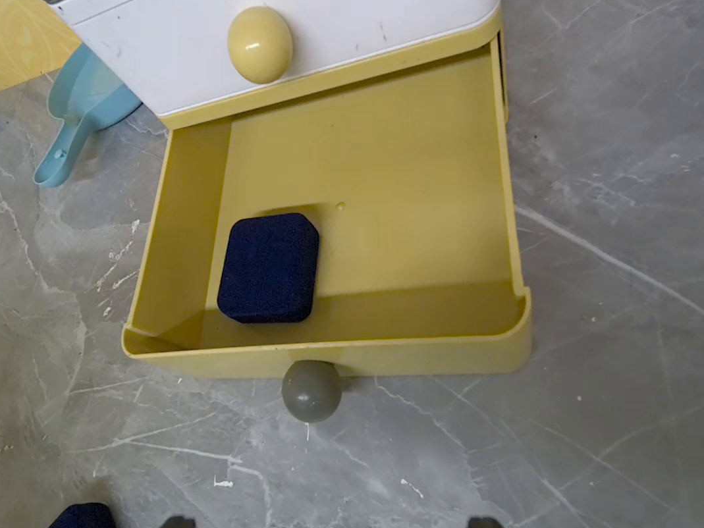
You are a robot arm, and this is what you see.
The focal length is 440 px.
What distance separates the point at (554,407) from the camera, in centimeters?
About 19.9 centimeters from the camera.

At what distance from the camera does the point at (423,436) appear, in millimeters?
The depth is 211 millimeters.

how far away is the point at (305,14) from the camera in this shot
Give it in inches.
7.8 inches or so.

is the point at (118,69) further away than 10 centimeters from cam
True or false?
True.

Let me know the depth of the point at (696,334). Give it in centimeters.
Close to 19.4 centimeters.

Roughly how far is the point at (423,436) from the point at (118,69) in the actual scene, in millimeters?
That's roughly 234 millimeters.

